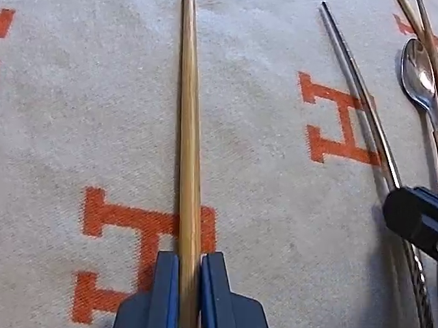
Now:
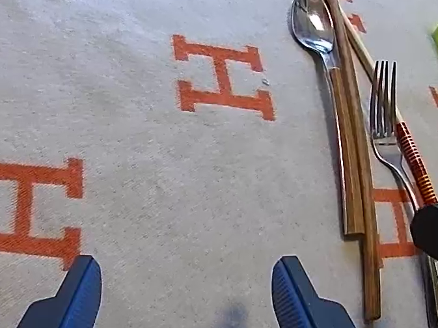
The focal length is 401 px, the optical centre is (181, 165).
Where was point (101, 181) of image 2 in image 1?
[234, 237]
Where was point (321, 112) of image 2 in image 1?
[426, 171]
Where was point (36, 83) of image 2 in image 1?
[157, 110]
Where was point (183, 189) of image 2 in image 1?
[314, 249]
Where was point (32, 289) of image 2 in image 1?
out of view
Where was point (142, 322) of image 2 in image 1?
out of view
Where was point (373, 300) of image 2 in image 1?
out of view
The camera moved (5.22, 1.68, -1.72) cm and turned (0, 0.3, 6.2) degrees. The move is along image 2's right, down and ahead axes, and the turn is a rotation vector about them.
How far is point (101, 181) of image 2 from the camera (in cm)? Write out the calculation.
Same point in image 1: (234, 237)
Lens distortion: small
Without the rotation = (234, 237) rotated by (0, -0.3, -6.2) degrees = (239, 231)
Disparity in x = 239 - 101 = 138 px
Pixels from centre = 239 - 181 = 58 px
Depth = (focal length · move right - pixels from centre · move ahead) / disparity = (401 · 5.22 - 58 · (-1.72)) / 138 = (2093.22 - (-99.76)) / 138 = 2192.98 / 138 = 15.9 cm
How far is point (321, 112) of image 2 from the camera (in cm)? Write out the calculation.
Same point in image 1: (426, 171)
Lens distortion: too large to triangulate
Depth ≈ 19.6 cm
